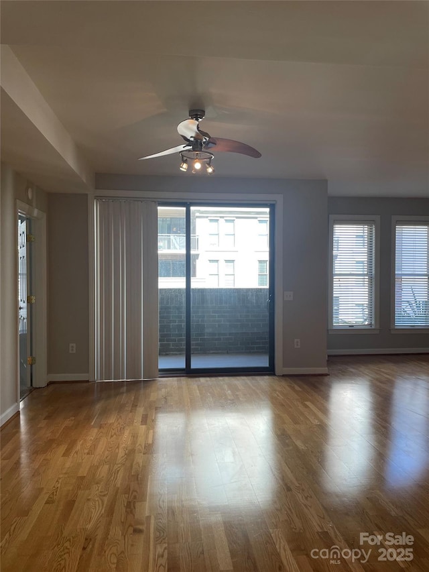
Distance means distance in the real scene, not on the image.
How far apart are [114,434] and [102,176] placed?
3191 millimetres

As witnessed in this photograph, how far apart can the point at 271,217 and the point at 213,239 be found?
845 millimetres

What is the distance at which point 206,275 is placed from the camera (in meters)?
5.66

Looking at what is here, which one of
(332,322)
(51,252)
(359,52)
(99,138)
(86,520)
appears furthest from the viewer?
(332,322)

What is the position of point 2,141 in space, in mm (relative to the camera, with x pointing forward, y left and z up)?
(3119, 1566, 1064)

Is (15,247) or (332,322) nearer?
(15,247)

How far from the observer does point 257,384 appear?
5125 millimetres

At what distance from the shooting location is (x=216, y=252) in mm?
5695

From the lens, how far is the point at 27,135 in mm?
2971

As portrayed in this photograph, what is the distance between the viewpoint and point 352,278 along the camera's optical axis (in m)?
7.11

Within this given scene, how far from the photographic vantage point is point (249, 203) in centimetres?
559

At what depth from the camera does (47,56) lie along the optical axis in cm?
241

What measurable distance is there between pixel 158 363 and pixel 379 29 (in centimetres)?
457

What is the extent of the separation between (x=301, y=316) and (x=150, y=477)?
3411 millimetres

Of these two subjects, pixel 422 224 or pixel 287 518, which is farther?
pixel 422 224

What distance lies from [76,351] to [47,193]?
1957 millimetres

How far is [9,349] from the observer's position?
3947mm

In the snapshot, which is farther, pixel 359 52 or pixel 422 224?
pixel 422 224

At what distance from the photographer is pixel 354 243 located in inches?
281

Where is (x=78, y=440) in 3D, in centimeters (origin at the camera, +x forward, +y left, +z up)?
(337, 108, -123)

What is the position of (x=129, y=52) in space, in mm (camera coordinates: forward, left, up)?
(2379, 477, 1313)

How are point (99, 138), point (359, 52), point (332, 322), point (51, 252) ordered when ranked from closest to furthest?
point (359, 52) → point (99, 138) → point (51, 252) → point (332, 322)

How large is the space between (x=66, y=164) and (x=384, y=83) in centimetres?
268
